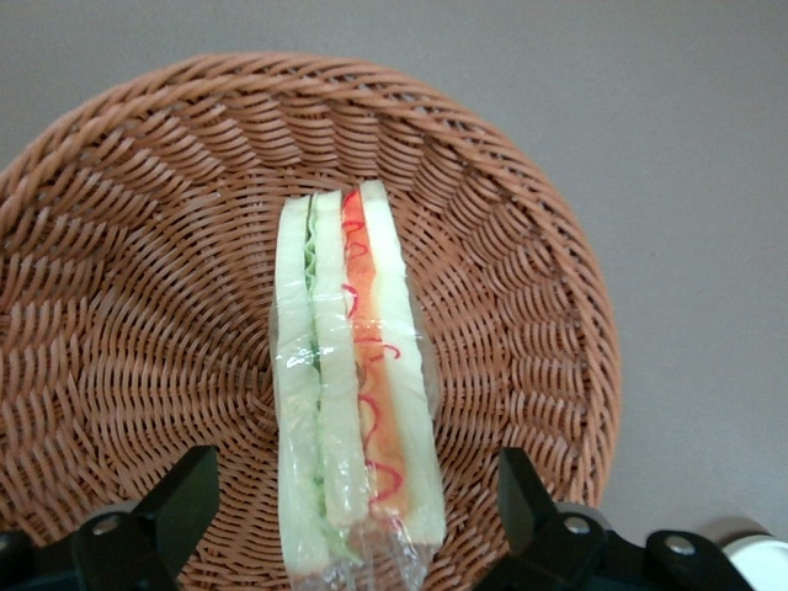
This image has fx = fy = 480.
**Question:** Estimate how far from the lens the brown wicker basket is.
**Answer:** About 231mm from the camera.

